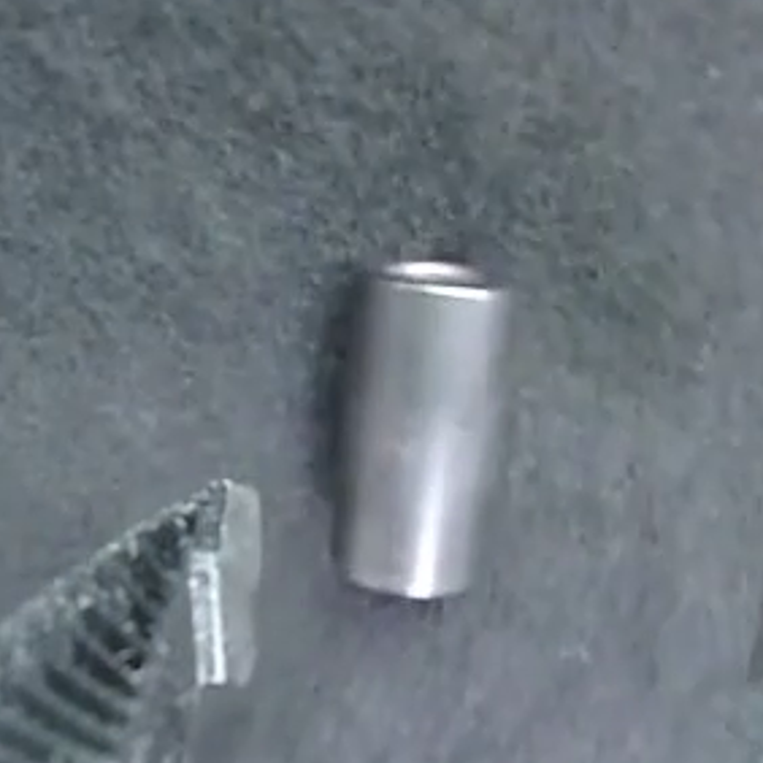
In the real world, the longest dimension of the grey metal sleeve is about 42 mm.
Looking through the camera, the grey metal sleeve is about 147 mm away.
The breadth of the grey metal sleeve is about 19 mm.
